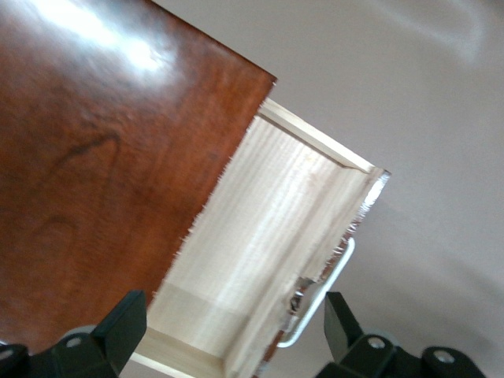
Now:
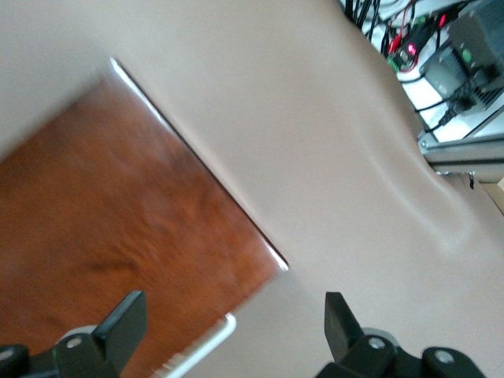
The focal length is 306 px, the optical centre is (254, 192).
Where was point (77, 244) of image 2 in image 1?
[48, 132]
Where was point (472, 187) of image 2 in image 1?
out of view
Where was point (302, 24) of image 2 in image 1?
out of view
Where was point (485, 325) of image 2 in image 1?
out of view
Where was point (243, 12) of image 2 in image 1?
out of view
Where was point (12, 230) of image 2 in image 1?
out of view
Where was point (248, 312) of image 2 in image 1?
hidden
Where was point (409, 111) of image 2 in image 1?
out of view
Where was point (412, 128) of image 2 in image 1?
out of view
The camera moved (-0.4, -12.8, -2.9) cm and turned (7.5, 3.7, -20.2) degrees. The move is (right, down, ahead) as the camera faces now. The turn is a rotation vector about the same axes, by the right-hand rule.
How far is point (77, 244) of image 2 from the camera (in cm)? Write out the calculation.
Match in image 1: (48, 132)
Lens distortion: small
Corrected for the turn = (48, 132) rotated by (-7.5, -3.7, 20.2) degrees = (53, 99)
Shift in y = 99 - 244 = -145 px
Pixels from centre = 99 - 192 = -93 px
Depth = (focal length × move down - pixels from centre × move ahead) / shift = (306 × (-12.8) - (-93) × (-2.9)) / (-145) = (-3916.8 - 269.7) / (-145) = -4186.5 / (-145) = 28.9 cm
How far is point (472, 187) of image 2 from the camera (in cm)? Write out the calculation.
Match in image 1: out of view, so can't triangulate
Depth by eye ≈ 54.8 cm
